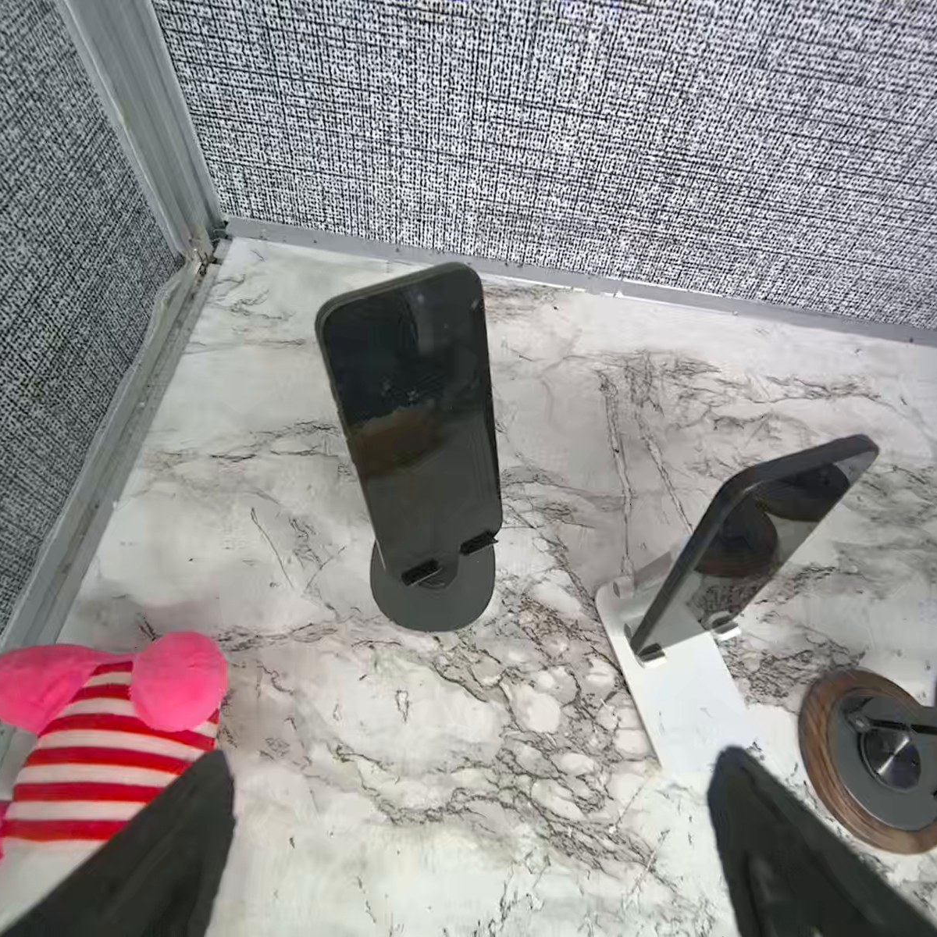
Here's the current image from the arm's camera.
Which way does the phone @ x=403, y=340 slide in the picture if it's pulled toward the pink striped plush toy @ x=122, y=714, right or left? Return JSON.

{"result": "left"}

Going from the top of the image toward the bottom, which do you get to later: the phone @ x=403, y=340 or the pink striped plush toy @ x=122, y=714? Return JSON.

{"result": "the pink striped plush toy"}

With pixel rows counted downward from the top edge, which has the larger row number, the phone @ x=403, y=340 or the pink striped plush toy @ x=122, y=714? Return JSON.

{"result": "the pink striped plush toy"}

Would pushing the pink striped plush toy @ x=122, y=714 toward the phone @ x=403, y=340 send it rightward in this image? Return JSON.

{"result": "yes"}

